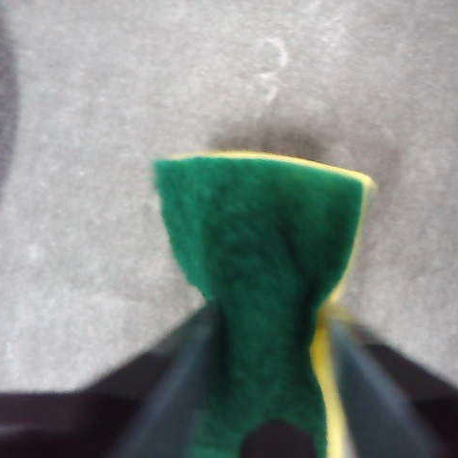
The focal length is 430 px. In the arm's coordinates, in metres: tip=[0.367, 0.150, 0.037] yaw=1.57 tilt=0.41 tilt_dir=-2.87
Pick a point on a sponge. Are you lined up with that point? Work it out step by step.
Sponge: pixel (261, 226)
Where the gripper would land: (270, 310)
Error right in the image ≈ -0.002 m
Error up in the image ≈ 0.026 m
Image right, in the arm's axes = (cos(yaw), sin(yaw)) = (cos(1.57), sin(1.57)) = (0.001, 1.000)
Image up, in the arm's axes = (-sin(yaw), cos(yaw)) = (-1.000, 0.001)
Move = error right * image right + error up * image up = -0.002 * (0.001, 1.000) + 0.026 * (-1.000, 0.001) = (-0.026, -0.002) m
New position = tip + move = (0.367, 0.150) + (-0.026, -0.002) = (0.341, 0.148) m
Distance to move = sqrt((-0.026)^2 + (-0.002)^2) = 0.026 m
Lined up (within 0.02 m)? 0.026 >= 0.02, so no
